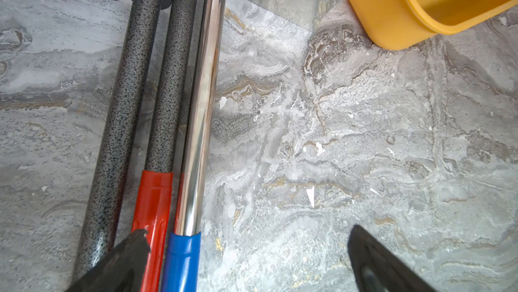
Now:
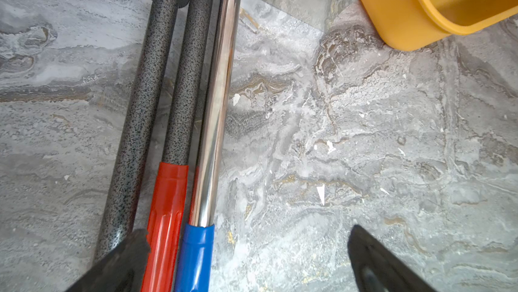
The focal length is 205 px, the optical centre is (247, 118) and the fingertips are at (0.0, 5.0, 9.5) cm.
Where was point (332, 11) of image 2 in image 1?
[320, 11]
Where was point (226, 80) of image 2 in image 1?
[211, 82]
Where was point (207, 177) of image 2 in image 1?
[192, 184]
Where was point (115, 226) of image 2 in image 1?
[95, 238]
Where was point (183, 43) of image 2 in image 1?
[166, 45]
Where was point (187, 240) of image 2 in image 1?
[172, 250]
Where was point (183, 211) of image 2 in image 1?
[168, 220]
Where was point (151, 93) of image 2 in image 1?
[131, 99]
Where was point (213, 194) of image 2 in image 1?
[199, 201]
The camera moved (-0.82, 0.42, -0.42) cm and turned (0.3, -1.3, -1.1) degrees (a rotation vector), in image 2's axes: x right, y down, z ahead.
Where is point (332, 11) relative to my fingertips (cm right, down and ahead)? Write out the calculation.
In image 1: (320, 11)
Lens distortion: small
Without the rotation = (320, 11) rotated by (-0.3, 1.3, 1.1) degrees = (327, 13)
Shift in x = 327 − 332 = -5 px, too small to triangulate
Depth ≈ 25.2 cm
Right of the camera ≈ 10.5 cm
Down from the camera ≈ -12.4 cm
Offset = (right, down, depth) − fingertips = (10.5, -12.4, 25.2) − (0.0, 5.0, 9.5) = (10.5, -17.4, 15.7) cm
Between the fingers? no
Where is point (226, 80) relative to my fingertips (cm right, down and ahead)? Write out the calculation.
In image 1: (211, 82)
Lens distortion: small
Without the rotation = (211, 82) rotated by (-0.3, 1.3, 1.1) degrees = (216, 83)
Shift in x = 216 − 226 = -10 px
Pixels from centre = 216 − 247 = -31 px
Depth = (focal length × move right − pixels from centre × move ahead) ÷ shift = (205 × (-0.82) − (-31) × (-0.42)) ÷ (-10) = (-168.1 − 13.02) ÷ (-10) = -181.12 ÷ (-10) = 18.1 cm
Right of the camera ≈ -1.9 cm
Down from the camera ≈ -3.2 cm
Offset = (right, down, depth) − fingertips = (-1.9, -3.2, 18.1) − (0.0, 5.0, 9.5) = (-1.9, -8.2, 8.6) cm
Between the fingers? no
